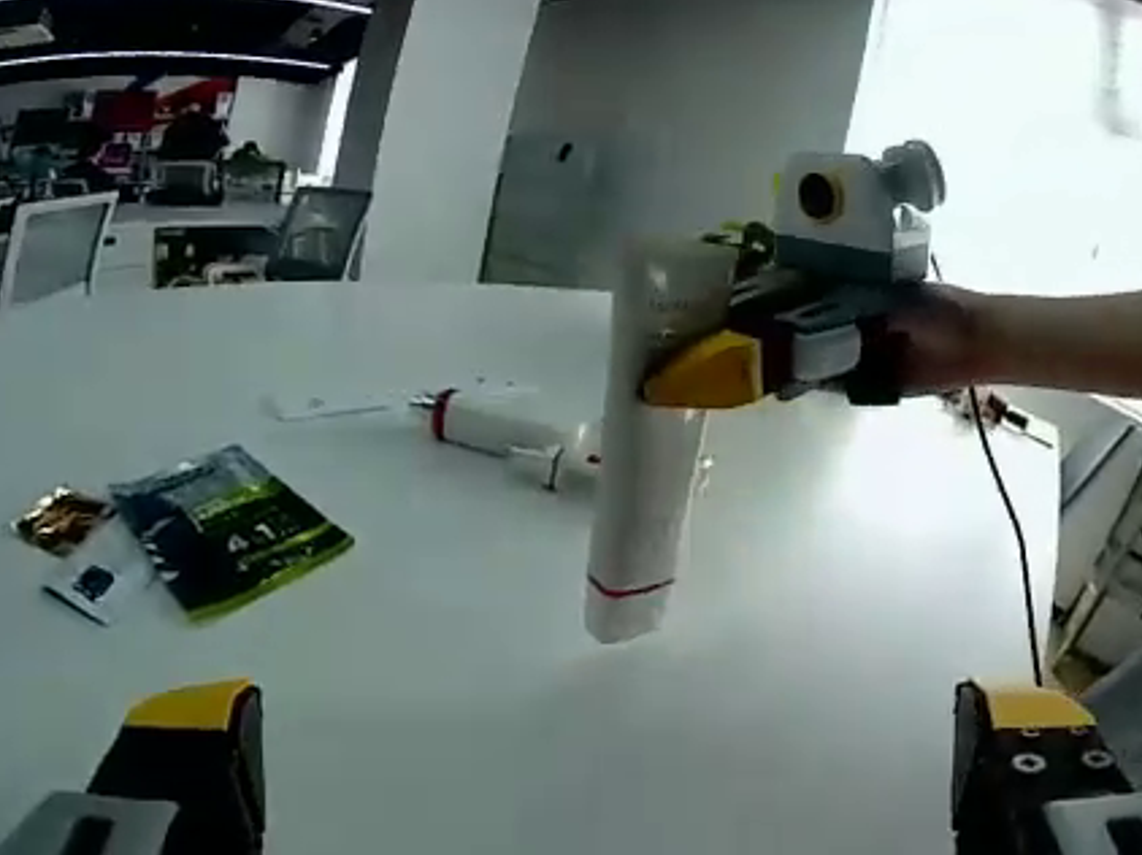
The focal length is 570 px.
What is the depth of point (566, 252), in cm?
338.9
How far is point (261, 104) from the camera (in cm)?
427.4
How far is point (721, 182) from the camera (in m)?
2.699
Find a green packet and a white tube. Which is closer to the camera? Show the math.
Green packet: at (231, 534), depth: about 28.4 cm
White tube: at (675, 282), depth: about 21.2 cm
Compare the depths: 21.2 < 28.4
Answer: white tube
